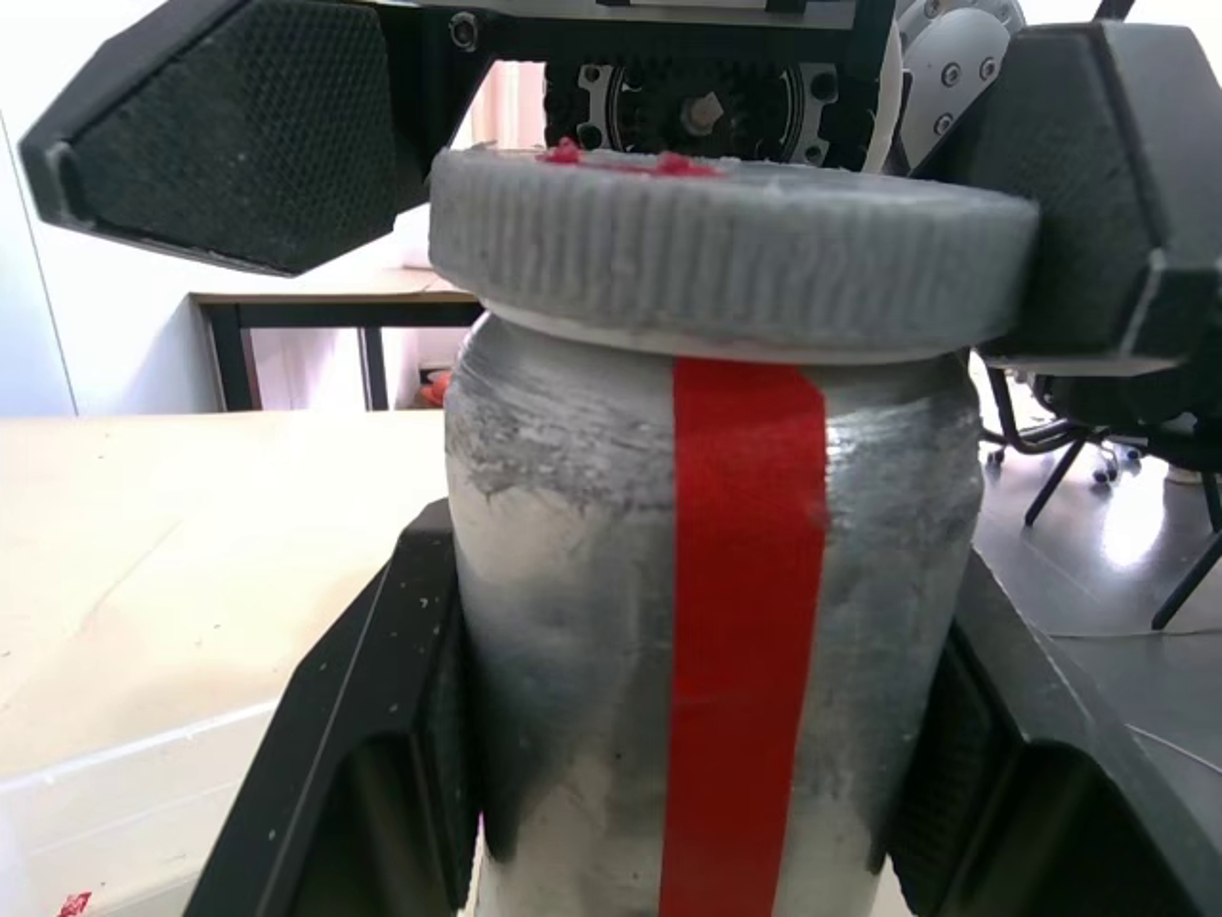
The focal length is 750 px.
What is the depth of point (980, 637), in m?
0.064
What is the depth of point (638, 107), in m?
0.119
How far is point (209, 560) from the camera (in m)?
0.404
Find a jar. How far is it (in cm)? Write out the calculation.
Position in the image: (745, 629)
Edge pixels: (455, 532), (966, 551)
Apparent size = √((966 − 455)² + (551 − 532)²) = 511 px
Actual size ≈ 4.2 cm
Distance = focal length × actual size / apparent size = 750 × 4.2 / 511 = 6.2 cm
